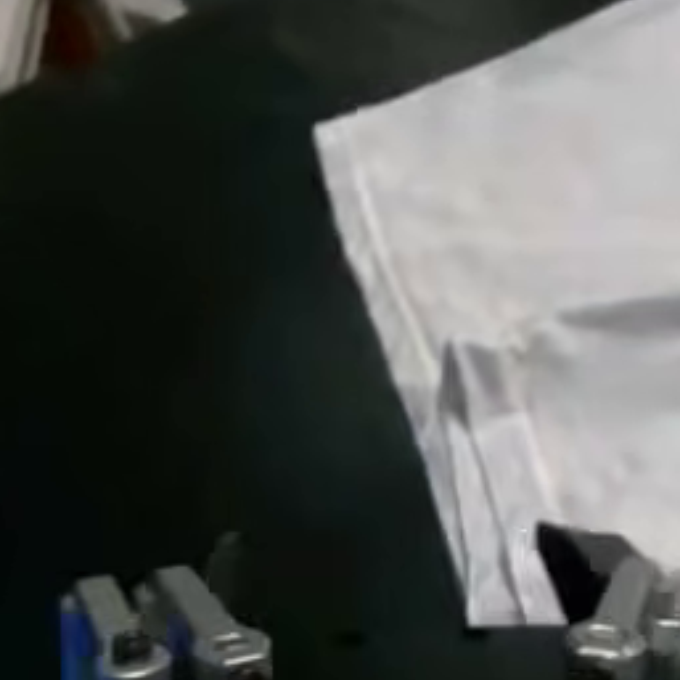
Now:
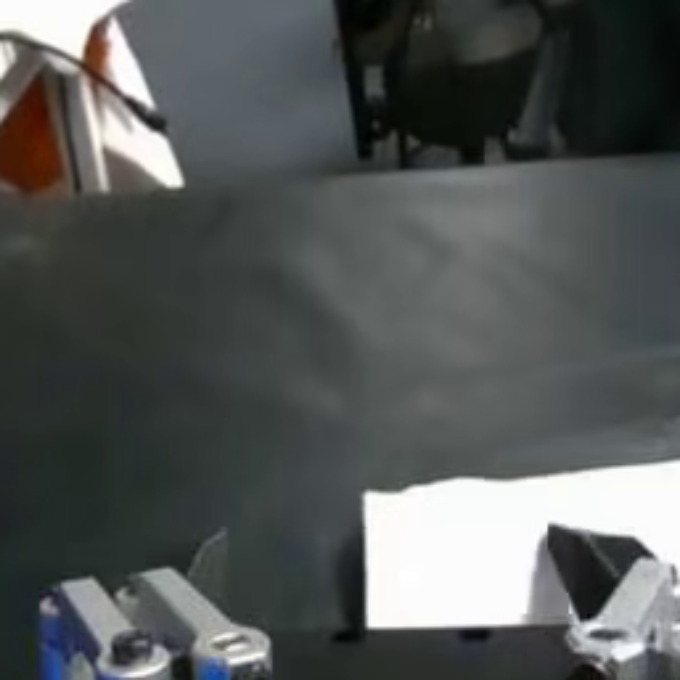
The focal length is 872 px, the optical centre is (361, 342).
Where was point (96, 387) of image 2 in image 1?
[174, 132]
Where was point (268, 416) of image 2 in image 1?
[266, 116]
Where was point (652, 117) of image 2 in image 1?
out of view
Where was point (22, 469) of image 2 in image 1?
[152, 178]
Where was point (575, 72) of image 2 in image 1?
out of view
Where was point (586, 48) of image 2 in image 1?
out of view
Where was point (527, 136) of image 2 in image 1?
out of view
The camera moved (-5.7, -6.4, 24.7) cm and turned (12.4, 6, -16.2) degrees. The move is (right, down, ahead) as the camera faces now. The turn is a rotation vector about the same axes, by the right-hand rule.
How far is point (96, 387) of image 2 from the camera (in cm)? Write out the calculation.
Same point in image 1: (174, 132)
Lens distortion: small
Corrected for the turn = (174, 132) rotated by (-12.4, -6, 16.2) degrees = (125, 264)
Shift in y = 264 - 387 = -123 px
Pixels from centre = 264 - 342 = -78 px
Depth = (focal length * move down - pixels from centre * move ahead) / shift = (872 * (-6.4) - (-78) * 24.7) / (-123) = (-5580.8 - (-1926.6)) / (-123) = -3654.2 / (-123) = 29.7 cm
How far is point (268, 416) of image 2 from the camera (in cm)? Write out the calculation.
Same point in image 1: (266, 116)
Lens distortion: small
Corrected for the turn = (266, 116) rotated by (-12.4, -6, 16.2) degrees = (218, 276)
Shift in y = 276 - 416 = -140 px
Pixels from centre = 276 - 342 = -66 px
Depth = (focal length * move down - pixels from centre * move ahead) / shift = (872 * (-6.4) - (-66) * 24.7) / (-140) = (-5580.8 - (-1630.2)) / (-140) = -3950.6 / (-140) = 28.2 cm
